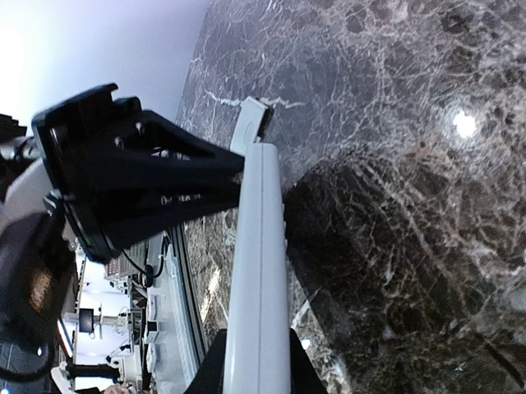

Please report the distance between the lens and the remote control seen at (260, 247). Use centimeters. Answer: 8.6
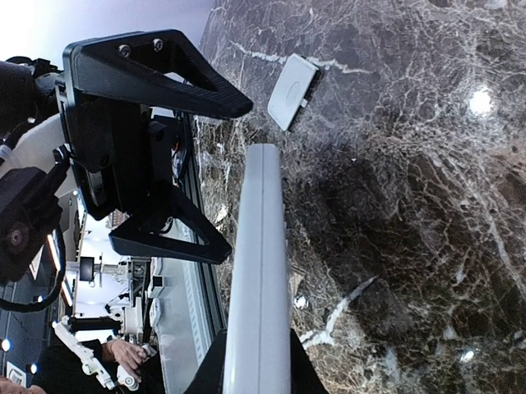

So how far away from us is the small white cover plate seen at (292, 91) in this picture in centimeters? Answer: 17.7
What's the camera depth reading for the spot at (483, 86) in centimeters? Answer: 7.0
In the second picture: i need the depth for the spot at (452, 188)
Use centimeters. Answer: 8.3
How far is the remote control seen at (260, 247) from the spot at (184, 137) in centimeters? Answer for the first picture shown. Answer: 8.8
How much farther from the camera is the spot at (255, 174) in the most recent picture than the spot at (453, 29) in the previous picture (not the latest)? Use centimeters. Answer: 4.9
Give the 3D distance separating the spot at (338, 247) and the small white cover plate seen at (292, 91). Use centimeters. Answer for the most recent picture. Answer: 10.6
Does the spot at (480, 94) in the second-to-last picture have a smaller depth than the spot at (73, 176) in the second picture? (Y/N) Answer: Y
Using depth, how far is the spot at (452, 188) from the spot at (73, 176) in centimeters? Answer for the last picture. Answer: 19.4
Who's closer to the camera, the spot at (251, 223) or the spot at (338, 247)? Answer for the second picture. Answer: spot at (251, 223)
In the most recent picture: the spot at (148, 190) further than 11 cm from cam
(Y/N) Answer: Y
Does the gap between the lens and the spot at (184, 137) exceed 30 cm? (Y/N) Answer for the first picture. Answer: N
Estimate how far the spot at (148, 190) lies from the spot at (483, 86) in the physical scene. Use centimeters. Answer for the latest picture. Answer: 20.3
